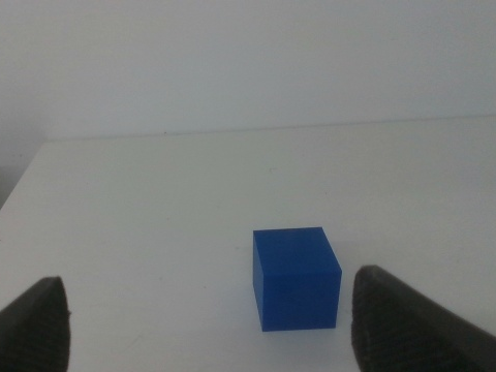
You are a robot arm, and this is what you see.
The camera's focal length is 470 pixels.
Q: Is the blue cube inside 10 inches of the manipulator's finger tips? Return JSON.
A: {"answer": true}
